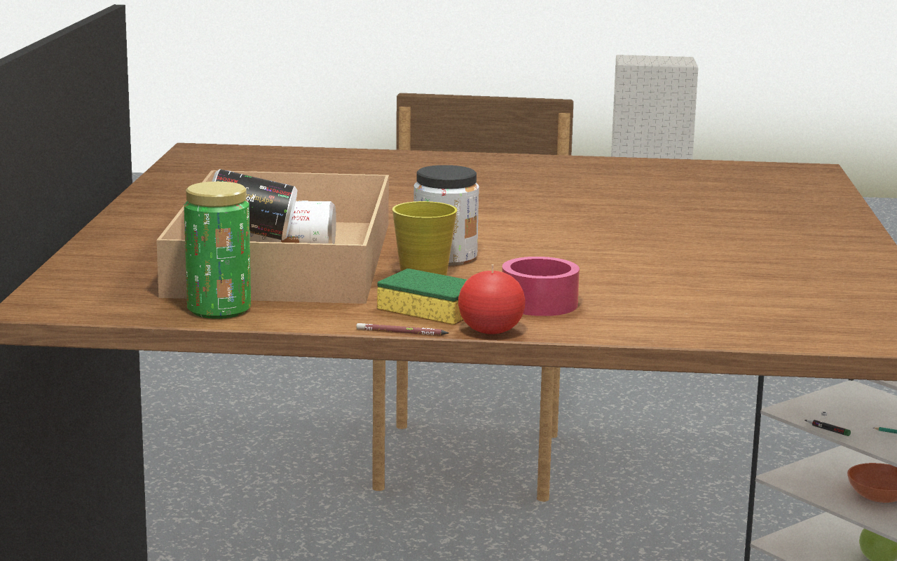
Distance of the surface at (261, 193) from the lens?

approx. 2.14 metres

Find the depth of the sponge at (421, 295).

approx. 1.96 metres

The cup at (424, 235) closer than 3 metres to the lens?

yes

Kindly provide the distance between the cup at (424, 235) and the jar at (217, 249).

approx. 0.29 metres

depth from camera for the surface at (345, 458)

approx. 3.91 metres

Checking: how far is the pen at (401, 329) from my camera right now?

approx. 1.91 metres

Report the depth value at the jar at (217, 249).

approx. 1.93 metres

